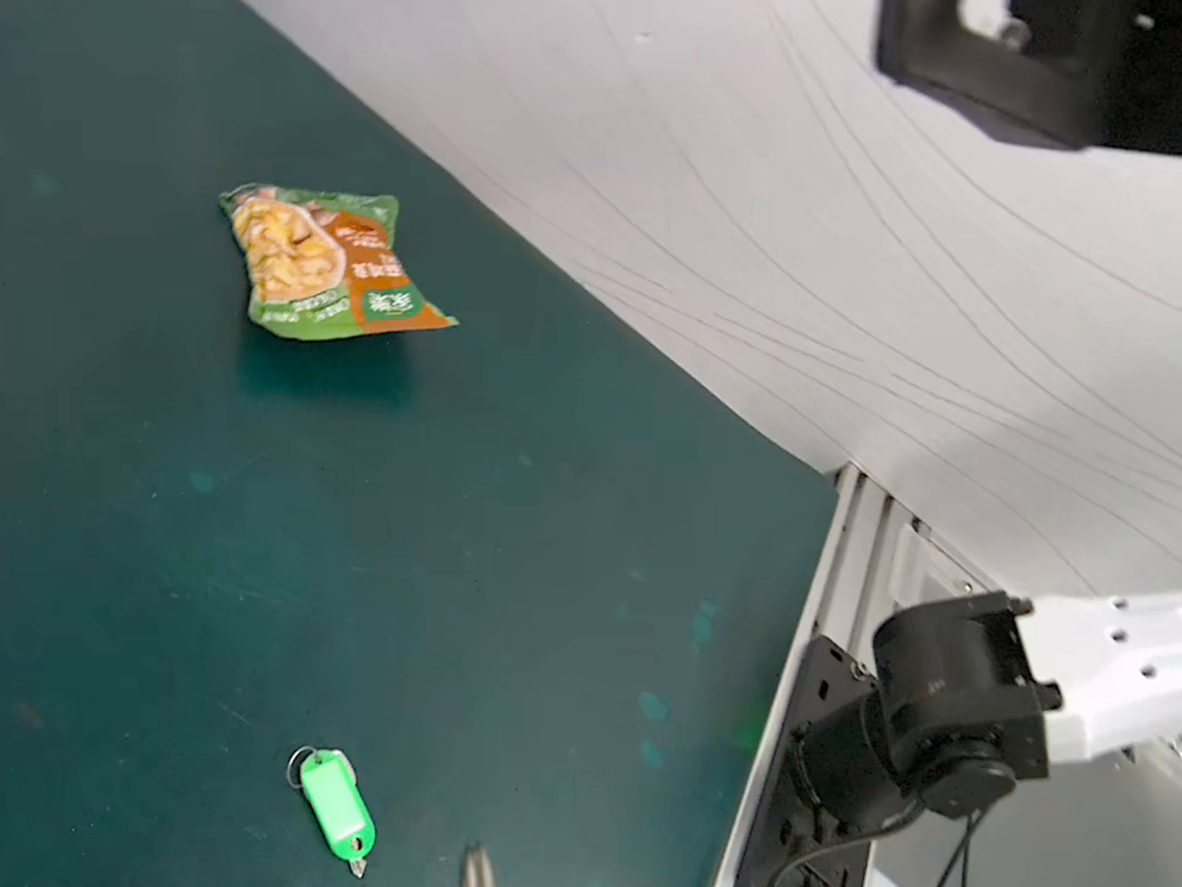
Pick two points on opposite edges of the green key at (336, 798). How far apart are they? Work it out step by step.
True size ≈ 5.0 cm
Edge pixels: (312, 750), (365, 855)
Size in pixels = √((365 - 312)² + (855 - 750)²) = 118 px
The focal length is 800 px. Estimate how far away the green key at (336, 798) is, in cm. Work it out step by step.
Distance from the camera = focal length × true size / size in pixels = 800 × 5.0 / 118 = 33.9 cm
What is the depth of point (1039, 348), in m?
0.586
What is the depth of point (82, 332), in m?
0.442
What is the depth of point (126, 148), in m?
0.535
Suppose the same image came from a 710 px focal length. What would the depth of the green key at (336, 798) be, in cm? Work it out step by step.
Distance from the camera = focal length × true size / size in pixels = 710 × 5.0 / 118 = 30.1 cm
